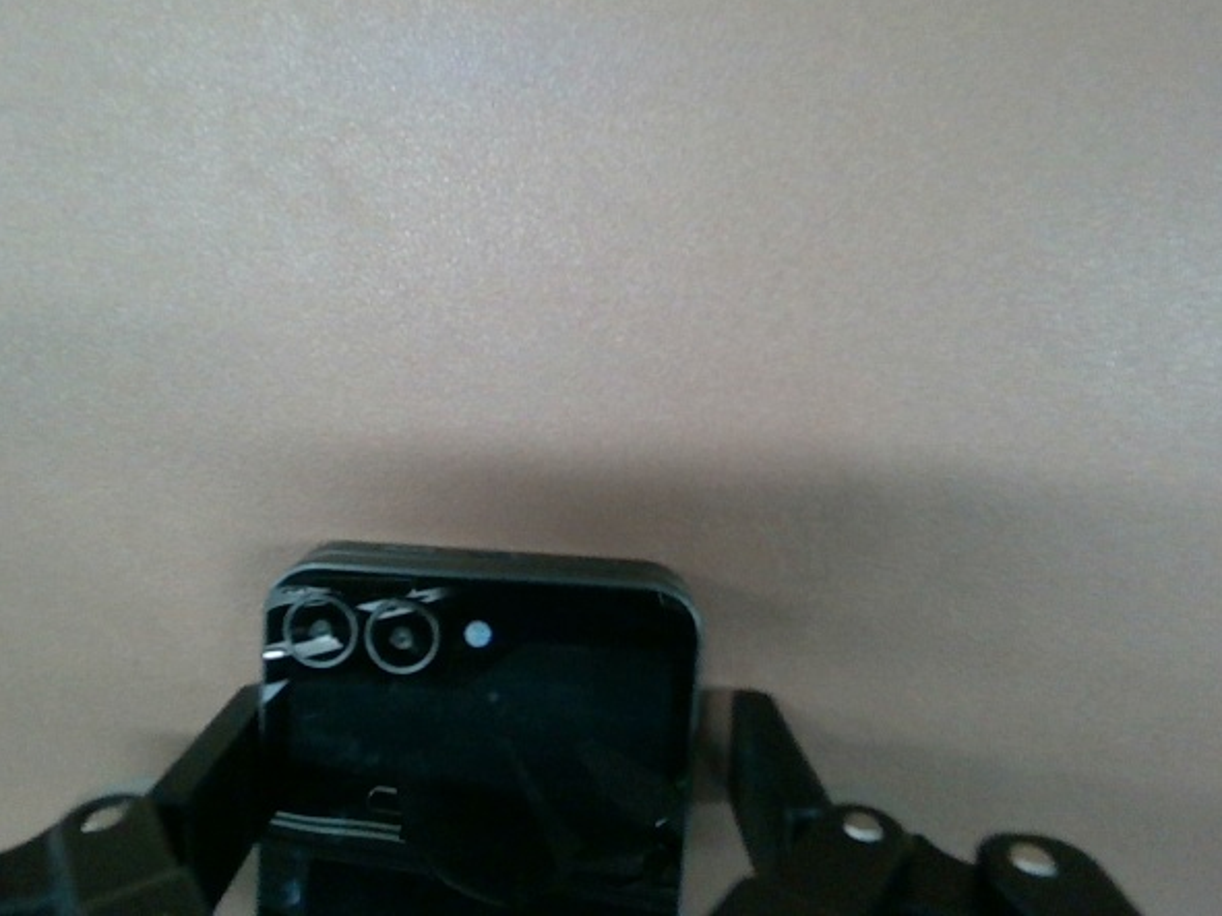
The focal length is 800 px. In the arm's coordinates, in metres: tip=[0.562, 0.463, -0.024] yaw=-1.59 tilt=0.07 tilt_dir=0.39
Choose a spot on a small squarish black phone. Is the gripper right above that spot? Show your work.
Small squarish black phone: at (489, 733)
Going straight down, the gripper lands at: (512, 714)
Gap right in the image ~ 0.000 m
Gap up in the image ~ 0.013 m, after correcting for the viewing angle (in raw pixels, the point is below the landing spot)
Image right, in the arm's axes = (cos(yaw), sin(yaw)) = (cos(-1.59), sin(-1.59)) = (-0.019, -1.000)
Image up, in the arm's axes = (-sin(yaw), cos(yaw)) = (1.000, -0.019)
Move = gap right * image right + gap up * image up = 0.000 * (-0.019, -1.000) + 0.013 * (1.000, -0.019) = (0.013, 0.000) m
Target = tip + move = (0.562, 0.463) + (0.013, 0.000) = (0.575, 0.463) m
Distance to move = sqrt(0.013**2 + 0.000**2) = 0.013 m
Lined up (within 0.02 m)? 0.013 < 0.02, so yes
